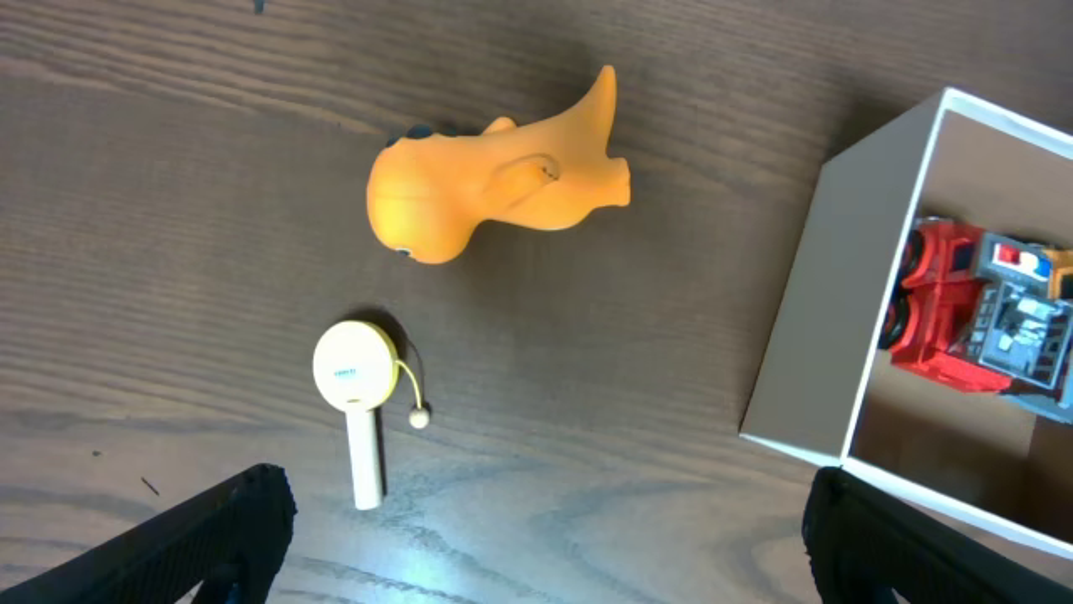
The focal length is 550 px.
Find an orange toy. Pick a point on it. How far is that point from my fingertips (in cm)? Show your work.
Where the fingertips would meet: at (535, 495), depth ≈ 9.5 cm
Orange toy: at (530, 175), depth ≈ 25.9 cm
Forward = object depth − fingertip depth = 25.9 − 9.5 = 16.4 cm
Right of the fingertips ≈ -0.4 cm
Down from the fingertips ≈ -9.4 cm
Distance = √(forward² + right² + down²) = √(16.4² + (-0.4)² + (-9.4)²) = 18.9 cm
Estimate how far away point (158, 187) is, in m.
0.319
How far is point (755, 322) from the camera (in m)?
0.339
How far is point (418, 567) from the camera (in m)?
0.304
